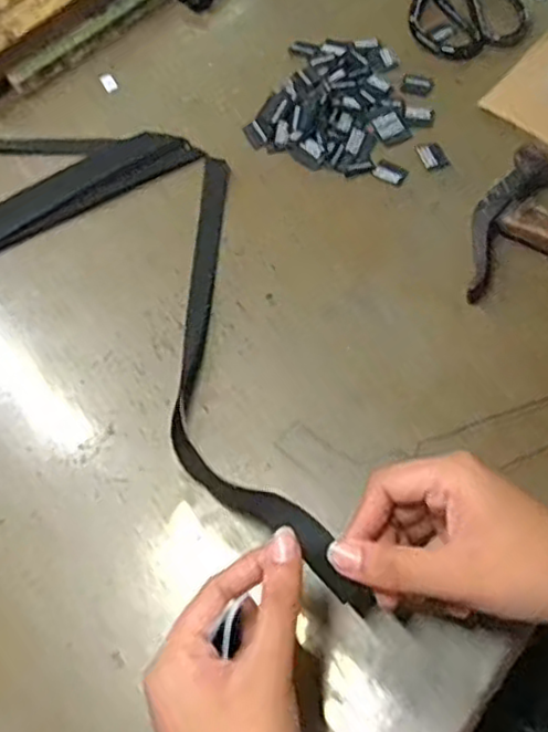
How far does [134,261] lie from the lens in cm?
53.4

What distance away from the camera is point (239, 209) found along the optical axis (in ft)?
1.754

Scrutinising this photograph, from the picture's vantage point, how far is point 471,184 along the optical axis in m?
0.515

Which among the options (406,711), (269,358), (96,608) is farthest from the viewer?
(269,358)

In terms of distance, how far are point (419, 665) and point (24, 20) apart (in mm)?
561

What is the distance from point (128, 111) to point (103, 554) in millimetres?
344

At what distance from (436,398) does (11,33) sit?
460 mm

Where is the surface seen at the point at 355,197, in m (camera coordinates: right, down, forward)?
(0.061, -0.127, 0.528)

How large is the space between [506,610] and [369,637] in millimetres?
95

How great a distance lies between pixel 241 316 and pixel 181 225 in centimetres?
9.1

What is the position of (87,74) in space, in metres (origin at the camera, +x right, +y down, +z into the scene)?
(-0.162, -0.255, 0.619)

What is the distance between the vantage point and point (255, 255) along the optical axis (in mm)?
518

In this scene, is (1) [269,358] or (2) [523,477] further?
(1) [269,358]

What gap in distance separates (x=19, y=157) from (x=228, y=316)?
0.776 feet

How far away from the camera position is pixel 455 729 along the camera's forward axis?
15.43 inches

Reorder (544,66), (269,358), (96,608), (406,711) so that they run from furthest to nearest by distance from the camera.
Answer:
(544,66)
(269,358)
(96,608)
(406,711)

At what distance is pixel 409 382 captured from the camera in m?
0.463

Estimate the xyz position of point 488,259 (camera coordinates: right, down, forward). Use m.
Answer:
(0.147, -0.073, 0.480)

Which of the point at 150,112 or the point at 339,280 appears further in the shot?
the point at 150,112

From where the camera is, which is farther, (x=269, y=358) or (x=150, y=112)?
(x=150, y=112)

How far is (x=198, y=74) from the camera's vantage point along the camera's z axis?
1.972ft

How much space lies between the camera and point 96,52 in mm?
629

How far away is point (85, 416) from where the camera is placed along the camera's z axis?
1.596 feet
